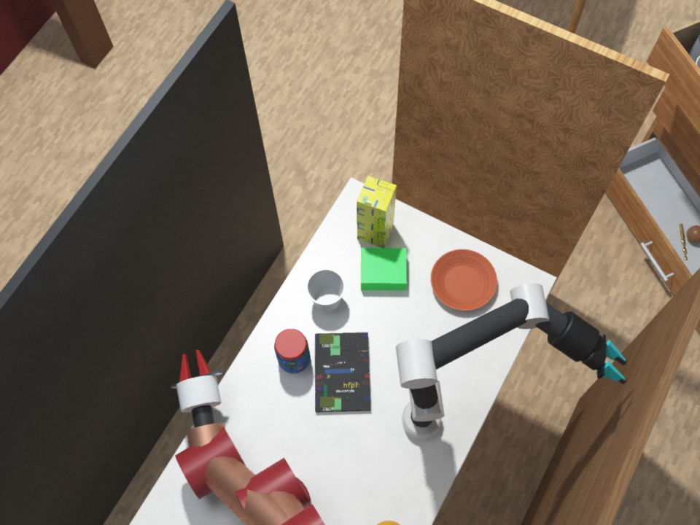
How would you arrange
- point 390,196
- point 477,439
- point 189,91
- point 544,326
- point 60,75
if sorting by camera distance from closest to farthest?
point 544,326 < point 189,91 < point 390,196 < point 477,439 < point 60,75

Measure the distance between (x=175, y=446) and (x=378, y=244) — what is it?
0.97m

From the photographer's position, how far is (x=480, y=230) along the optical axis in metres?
2.51

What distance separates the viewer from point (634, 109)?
1.73 metres

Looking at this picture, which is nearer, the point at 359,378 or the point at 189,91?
the point at 189,91

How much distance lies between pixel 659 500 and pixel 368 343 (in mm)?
1111

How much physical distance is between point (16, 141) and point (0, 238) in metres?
0.36

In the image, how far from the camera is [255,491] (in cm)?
156.6

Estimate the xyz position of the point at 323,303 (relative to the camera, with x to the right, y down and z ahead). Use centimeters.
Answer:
(-5.7, 8.8, 184.3)

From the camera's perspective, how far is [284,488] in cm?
156.5

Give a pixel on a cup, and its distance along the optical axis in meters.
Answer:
(325,289), 1.935 meters

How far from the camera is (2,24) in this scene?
2.91 metres

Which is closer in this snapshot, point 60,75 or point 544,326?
point 544,326

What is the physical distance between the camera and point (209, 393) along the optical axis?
1.71 m

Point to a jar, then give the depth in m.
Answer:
(292, 351), 1.771 m

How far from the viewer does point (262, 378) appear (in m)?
1.86

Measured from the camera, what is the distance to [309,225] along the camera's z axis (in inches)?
109.34

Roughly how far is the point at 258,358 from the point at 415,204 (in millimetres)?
902

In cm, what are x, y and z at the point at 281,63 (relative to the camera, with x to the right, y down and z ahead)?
(-24.0, -70.3, 303.2)
